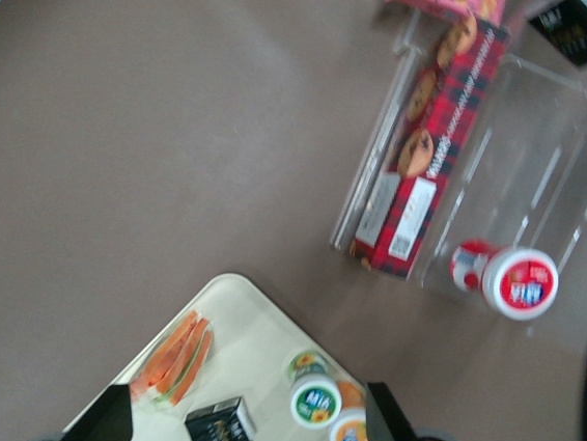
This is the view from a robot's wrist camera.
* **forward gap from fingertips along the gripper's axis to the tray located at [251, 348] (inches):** 13.0
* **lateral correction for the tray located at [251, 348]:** left
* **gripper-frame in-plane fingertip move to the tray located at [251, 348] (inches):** 1.0 to the left and 4.4 down
